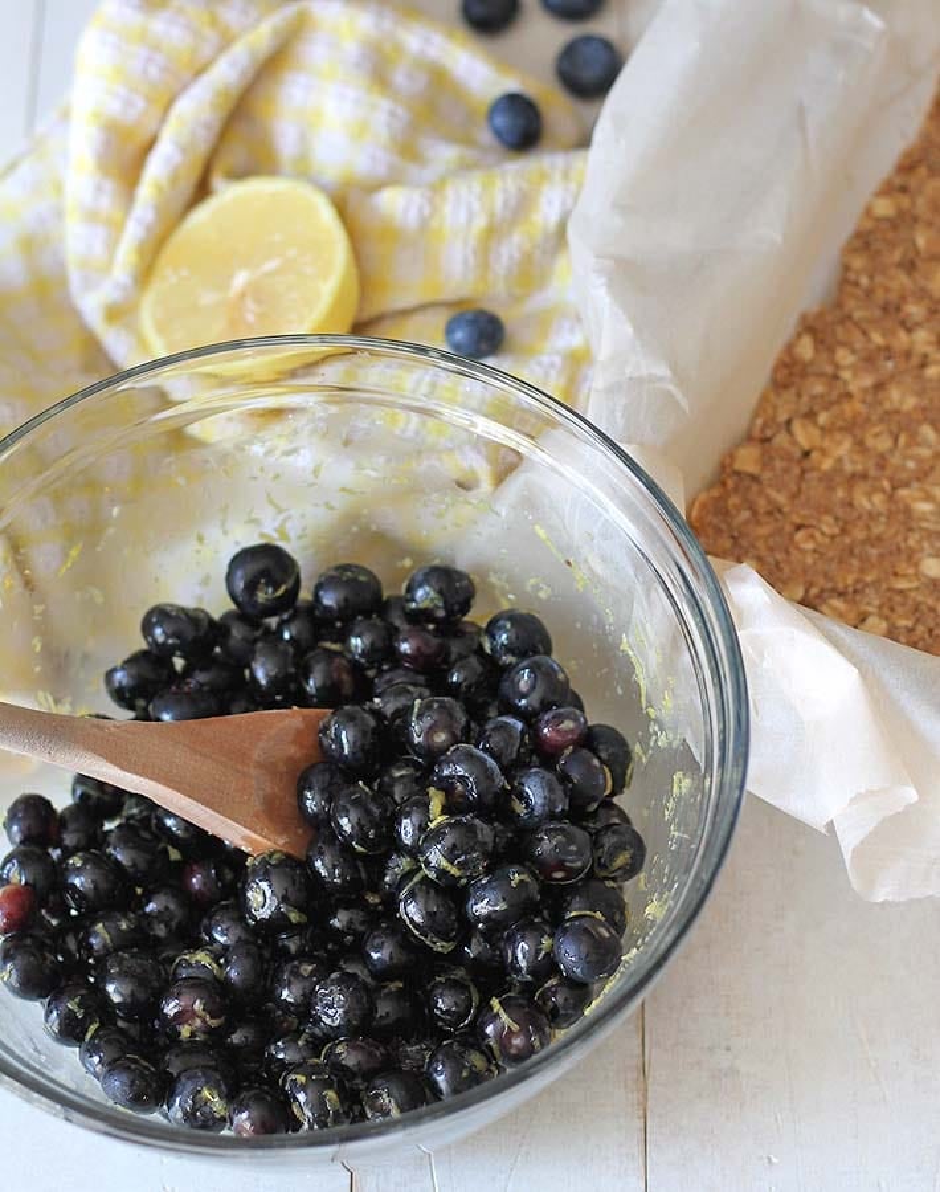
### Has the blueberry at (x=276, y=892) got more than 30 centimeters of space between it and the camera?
Yes

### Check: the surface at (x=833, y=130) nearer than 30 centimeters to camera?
No

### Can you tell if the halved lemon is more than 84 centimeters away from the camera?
No

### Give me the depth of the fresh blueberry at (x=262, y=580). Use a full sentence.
From the lens, the fresh blueberry at (x=262, y=580) is about 45.4 centimeters away.

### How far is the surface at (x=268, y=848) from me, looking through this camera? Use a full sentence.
The distance between the camera and the surface at (x=268, y=848) comes out to 42.3 centimeters.

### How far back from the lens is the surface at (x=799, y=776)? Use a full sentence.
The distance from the camera to the surface at (x=799, y=776) is 43.1 centimeters.

